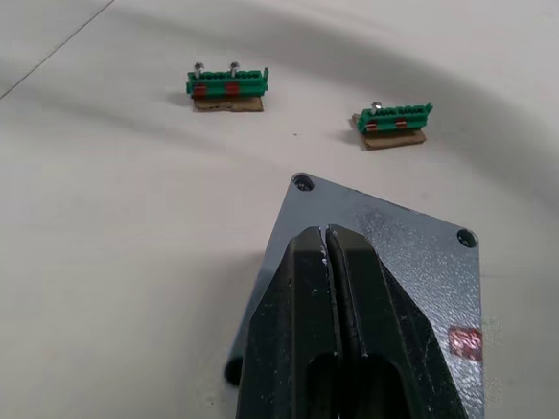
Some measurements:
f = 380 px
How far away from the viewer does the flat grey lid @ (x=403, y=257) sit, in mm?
118
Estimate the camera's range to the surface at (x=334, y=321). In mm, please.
62
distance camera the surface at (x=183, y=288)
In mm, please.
163
